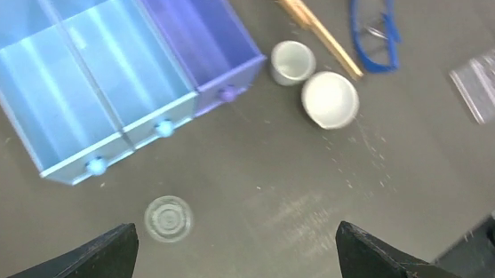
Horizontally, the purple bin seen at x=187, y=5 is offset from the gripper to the left.
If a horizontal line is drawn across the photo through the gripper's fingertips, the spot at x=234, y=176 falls above it.
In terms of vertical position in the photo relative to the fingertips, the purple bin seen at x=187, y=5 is further up.
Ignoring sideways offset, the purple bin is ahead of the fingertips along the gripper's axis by 34.1 cm.
